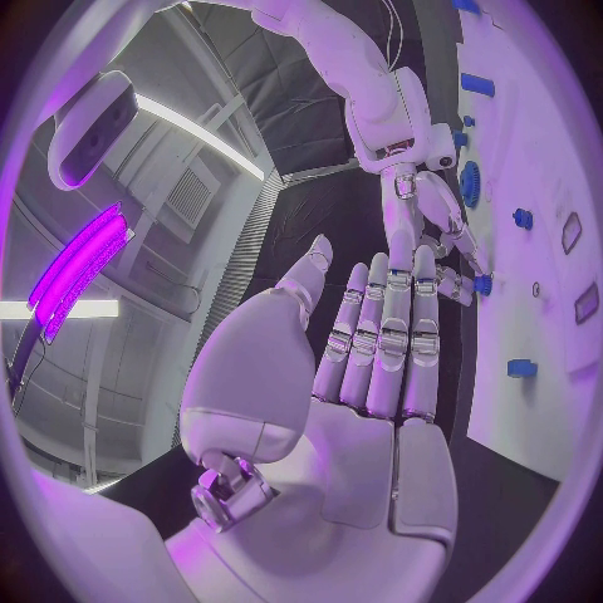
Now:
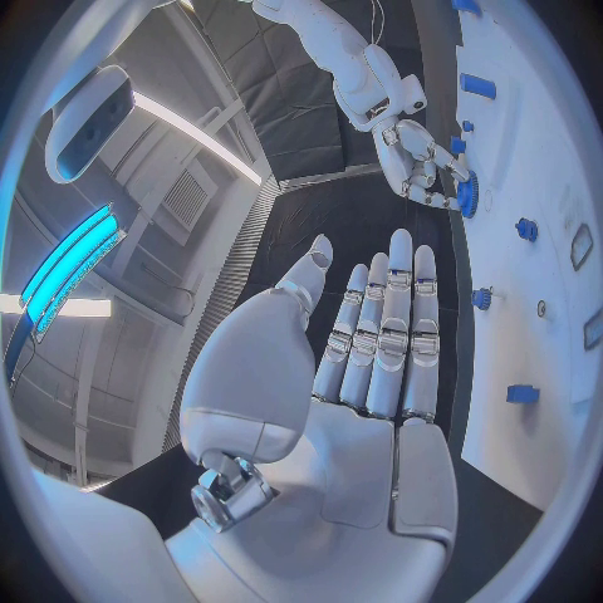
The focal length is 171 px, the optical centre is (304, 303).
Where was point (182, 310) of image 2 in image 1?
[189, 307]
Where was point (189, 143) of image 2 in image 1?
[190, 141]
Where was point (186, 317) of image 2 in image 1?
[193, 313]
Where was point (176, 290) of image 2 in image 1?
[182, 288]
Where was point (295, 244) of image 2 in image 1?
[300, 237]
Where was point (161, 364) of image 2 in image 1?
[169, 361]
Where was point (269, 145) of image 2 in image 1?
[271, 139]
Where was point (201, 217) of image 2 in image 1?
[205, 214]
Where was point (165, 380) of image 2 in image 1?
[173, 376]
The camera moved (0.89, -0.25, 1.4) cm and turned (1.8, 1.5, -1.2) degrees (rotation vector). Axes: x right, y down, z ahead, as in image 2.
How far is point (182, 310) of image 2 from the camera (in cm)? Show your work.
Match in image 1: (189, 307)
Lens distortion: too large to triangulate
Estimated depth ≈ 167.1 cm
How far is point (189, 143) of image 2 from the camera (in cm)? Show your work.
Match in image 1: (190, 141)
Lens distortion: too large to triangulate
Estimated depth ≈ 126.0 cm
